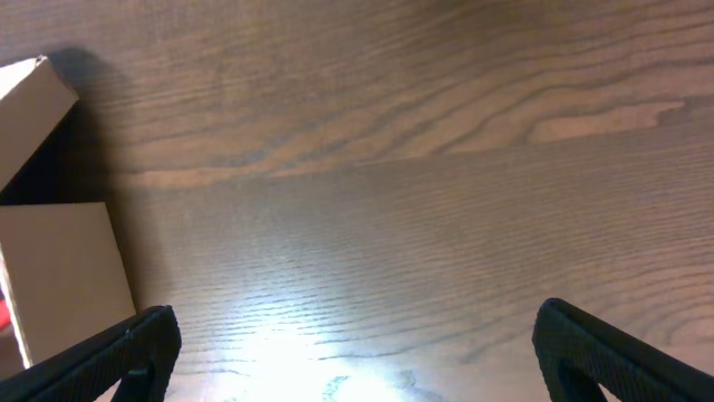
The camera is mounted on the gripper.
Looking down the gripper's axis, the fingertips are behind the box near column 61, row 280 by 6 in.
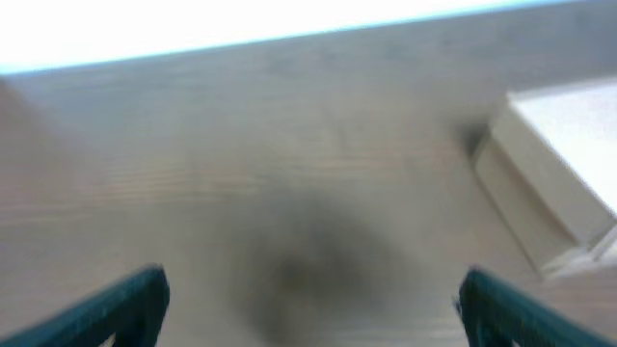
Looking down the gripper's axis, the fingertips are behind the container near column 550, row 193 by 6 in.
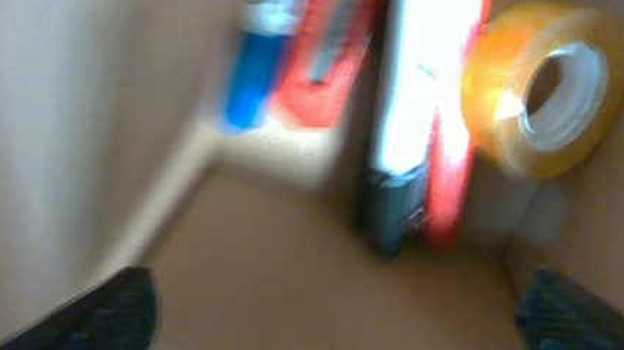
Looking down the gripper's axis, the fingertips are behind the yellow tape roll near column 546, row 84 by 3 in.
